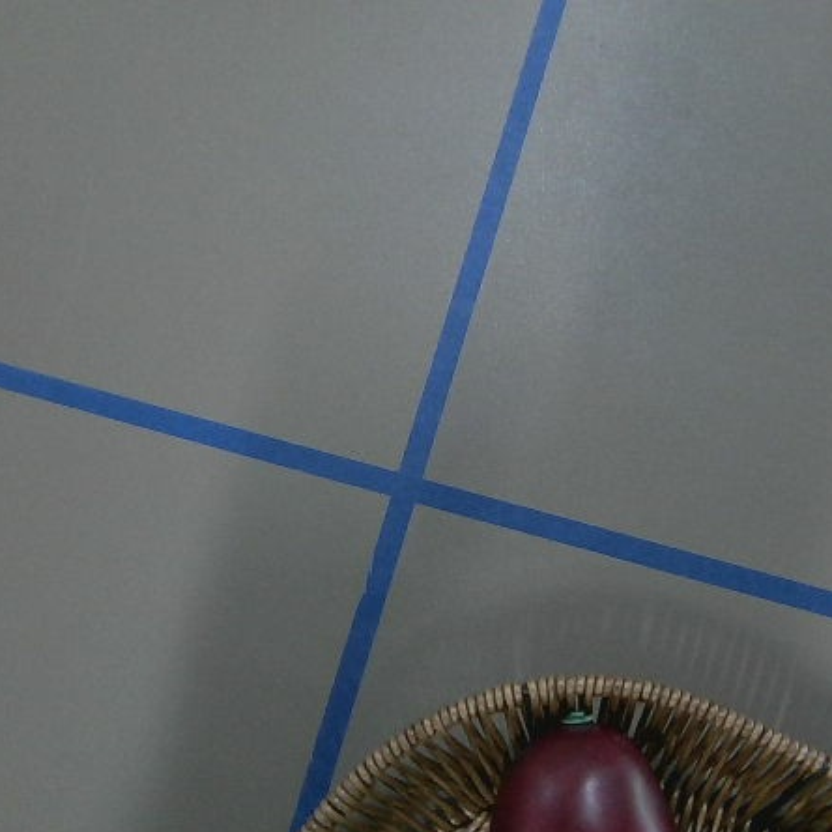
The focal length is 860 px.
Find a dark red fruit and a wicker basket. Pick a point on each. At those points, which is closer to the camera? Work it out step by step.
Dark red fruit: at (582, 827), depth ≈ 26.9 cm
Wicker basket: at (761, 799), depth ≈ 30.2 cm
Comparison: 26.9 < 30.2
Closer to the camera: dark red fruit
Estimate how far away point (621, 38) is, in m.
0.375
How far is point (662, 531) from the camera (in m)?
0.342
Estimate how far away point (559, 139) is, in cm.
36.8
